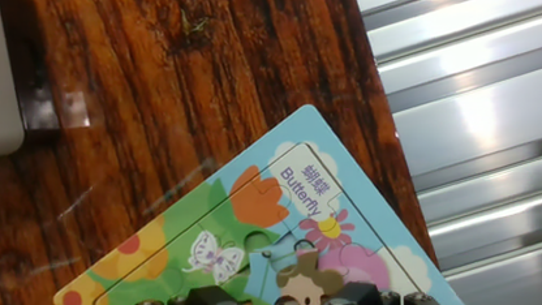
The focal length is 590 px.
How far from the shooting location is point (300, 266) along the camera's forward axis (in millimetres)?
270

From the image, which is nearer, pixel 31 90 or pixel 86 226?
pixel 31 90

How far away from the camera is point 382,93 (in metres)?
0.268

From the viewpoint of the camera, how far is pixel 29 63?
25.6cm

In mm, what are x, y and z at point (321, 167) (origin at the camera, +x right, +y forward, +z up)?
(23, 267, -7)

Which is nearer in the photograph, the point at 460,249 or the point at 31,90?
the point at 31,90

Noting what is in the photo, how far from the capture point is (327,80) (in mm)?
268

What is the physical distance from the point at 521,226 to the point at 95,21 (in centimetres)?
21.8

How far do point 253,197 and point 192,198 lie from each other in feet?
0.092

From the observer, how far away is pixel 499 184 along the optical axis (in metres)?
0.272

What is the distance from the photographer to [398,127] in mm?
271

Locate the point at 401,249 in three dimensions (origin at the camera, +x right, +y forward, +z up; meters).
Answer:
(0.060, 0.269, -0.044)

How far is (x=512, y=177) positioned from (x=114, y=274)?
189 millimetres

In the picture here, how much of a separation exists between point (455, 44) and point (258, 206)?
11.7 cm

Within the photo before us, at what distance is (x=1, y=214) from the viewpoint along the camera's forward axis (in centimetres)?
27.7

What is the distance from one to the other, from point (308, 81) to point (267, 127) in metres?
0.028

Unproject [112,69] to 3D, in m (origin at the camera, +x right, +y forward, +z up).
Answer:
(-0.072, 0.271, 0.038)

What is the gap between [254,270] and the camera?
0.271 metres

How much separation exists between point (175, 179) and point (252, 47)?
0.070 m

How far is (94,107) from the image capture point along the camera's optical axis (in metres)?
0.272
